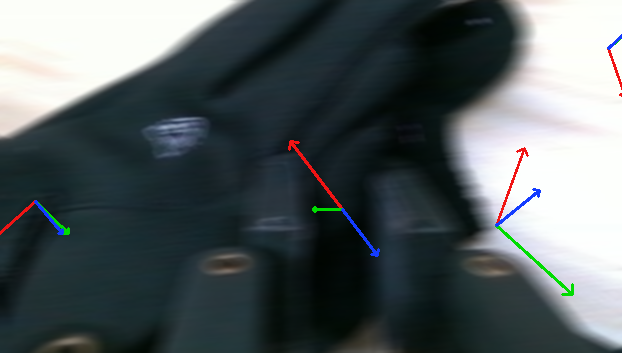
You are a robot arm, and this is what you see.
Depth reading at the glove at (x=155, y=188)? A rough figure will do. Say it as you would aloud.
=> five inches
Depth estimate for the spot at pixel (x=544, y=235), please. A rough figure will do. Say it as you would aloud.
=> five inches
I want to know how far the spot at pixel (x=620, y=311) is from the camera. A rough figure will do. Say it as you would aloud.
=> four inches
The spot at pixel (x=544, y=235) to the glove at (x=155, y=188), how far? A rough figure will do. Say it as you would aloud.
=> four inches
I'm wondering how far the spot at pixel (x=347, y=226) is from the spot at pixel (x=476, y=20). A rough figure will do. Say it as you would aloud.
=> two inches
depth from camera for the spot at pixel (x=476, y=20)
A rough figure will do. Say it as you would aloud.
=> four inches
